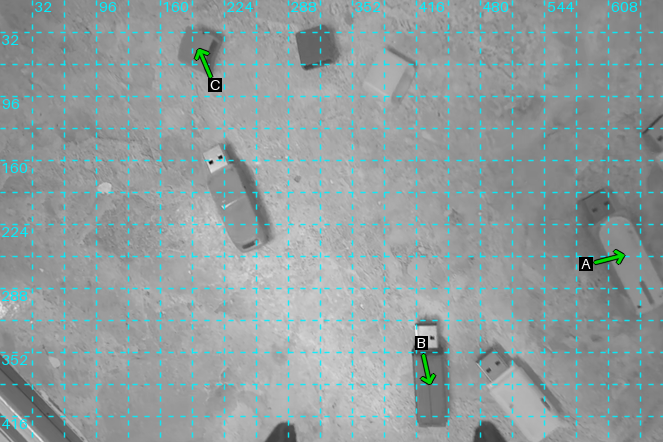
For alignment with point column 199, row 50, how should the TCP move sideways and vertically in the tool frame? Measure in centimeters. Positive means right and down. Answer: -10.1, -7.9
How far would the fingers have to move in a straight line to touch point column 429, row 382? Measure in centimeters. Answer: 10.9
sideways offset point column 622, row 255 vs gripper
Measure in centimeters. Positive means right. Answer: +11.5
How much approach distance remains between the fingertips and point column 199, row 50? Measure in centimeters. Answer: 15.4
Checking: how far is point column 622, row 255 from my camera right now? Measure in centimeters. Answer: 17.9
